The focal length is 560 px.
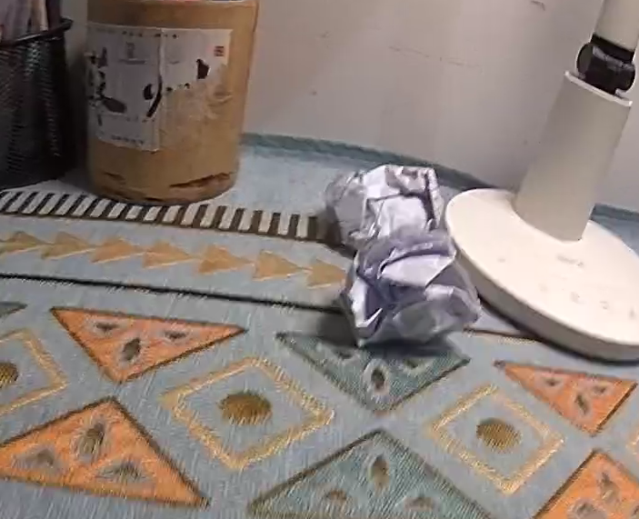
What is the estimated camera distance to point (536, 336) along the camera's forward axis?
27.5 cm

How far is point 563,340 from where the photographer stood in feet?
0.869

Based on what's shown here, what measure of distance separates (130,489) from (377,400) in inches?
4.01

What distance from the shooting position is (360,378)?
0.224 meters

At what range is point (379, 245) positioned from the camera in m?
0.240

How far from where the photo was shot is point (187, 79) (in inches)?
11.15

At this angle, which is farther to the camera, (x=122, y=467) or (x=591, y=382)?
(x=591, y=382)

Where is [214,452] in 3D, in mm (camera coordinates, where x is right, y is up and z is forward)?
(-36, -65, 180)

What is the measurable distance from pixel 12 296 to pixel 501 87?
336 mm

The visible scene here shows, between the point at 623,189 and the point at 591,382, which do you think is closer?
the point at 591,382

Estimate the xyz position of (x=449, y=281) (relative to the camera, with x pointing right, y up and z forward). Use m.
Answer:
(0.054, -0.008, 0.230)

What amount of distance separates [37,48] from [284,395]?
253 mm

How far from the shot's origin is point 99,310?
23.4 cm

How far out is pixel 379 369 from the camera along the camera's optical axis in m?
0.231

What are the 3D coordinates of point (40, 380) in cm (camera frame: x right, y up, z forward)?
(-10.8, -4.3, 19.3)

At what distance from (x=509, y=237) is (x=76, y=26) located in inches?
12.32

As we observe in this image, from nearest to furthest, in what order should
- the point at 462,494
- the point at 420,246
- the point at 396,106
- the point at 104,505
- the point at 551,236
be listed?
the point at 104,505, the point at 462,494, the point at 420,246, the point at 551,236, the point at 396,106

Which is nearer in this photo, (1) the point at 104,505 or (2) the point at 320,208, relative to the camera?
(1) the point at 104,505

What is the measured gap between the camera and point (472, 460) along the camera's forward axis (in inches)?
7.78

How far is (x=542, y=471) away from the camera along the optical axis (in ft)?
0.649

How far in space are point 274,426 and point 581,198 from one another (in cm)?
25.0

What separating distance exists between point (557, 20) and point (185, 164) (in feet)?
0.888

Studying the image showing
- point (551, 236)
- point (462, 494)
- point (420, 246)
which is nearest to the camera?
point (462, 494)
